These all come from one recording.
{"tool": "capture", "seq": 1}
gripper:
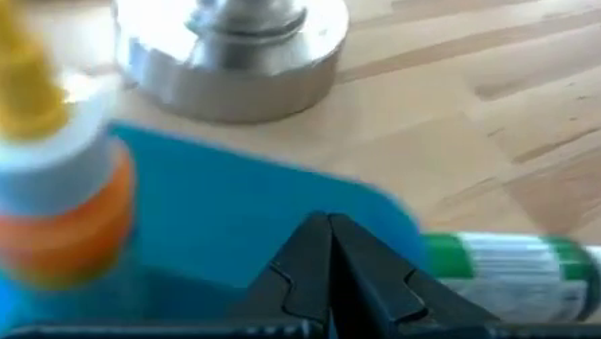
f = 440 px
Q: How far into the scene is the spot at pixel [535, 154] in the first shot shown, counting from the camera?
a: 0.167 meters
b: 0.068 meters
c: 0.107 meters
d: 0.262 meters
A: d
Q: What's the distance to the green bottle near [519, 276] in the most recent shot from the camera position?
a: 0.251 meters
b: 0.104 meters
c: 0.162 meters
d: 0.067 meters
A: c
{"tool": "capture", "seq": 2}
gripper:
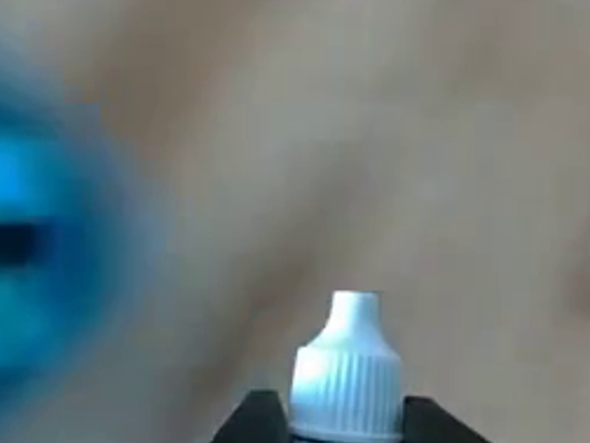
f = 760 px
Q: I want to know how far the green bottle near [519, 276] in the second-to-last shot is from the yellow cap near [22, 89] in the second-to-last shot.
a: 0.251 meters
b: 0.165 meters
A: b
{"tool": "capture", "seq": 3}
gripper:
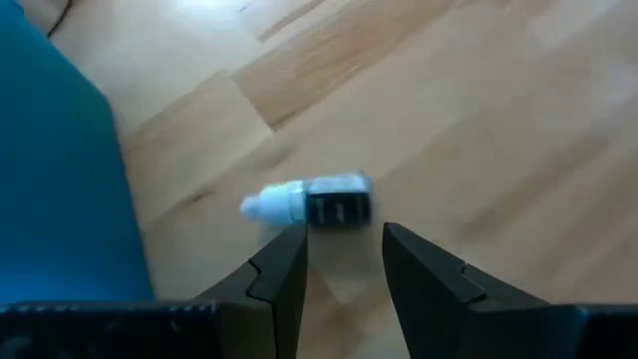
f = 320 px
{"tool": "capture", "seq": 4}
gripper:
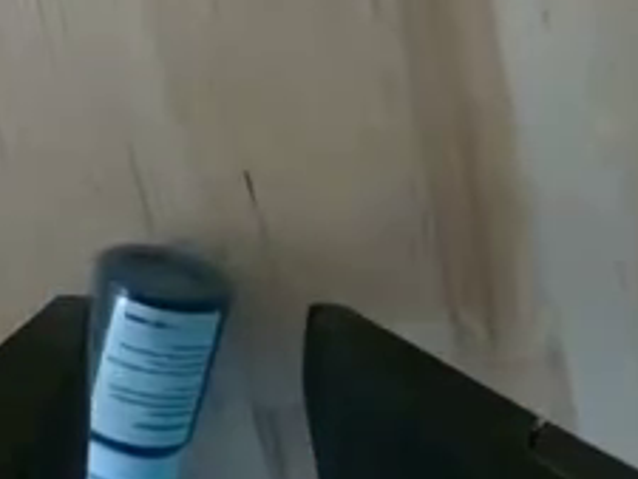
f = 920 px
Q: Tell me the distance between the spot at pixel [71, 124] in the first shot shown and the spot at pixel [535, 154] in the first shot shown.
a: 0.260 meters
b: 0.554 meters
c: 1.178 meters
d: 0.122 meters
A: a
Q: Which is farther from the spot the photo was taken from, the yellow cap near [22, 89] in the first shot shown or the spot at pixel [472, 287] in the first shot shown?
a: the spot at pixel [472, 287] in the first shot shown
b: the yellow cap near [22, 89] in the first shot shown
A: a
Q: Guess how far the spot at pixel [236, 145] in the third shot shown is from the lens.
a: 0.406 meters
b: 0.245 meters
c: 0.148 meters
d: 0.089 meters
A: c
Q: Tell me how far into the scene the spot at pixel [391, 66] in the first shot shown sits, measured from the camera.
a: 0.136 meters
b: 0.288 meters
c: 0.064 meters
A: b
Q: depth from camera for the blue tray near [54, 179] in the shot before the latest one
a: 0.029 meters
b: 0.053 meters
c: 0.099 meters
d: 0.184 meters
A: c
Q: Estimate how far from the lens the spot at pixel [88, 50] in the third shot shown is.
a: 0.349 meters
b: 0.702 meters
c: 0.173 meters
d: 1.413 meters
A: c
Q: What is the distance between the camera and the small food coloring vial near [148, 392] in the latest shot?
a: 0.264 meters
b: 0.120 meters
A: b
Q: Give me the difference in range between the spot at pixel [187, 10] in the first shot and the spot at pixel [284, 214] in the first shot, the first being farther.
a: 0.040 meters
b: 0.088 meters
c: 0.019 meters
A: b
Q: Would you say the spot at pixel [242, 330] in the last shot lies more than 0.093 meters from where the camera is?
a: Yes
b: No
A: a
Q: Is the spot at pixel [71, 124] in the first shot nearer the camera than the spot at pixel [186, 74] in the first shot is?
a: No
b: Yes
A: b
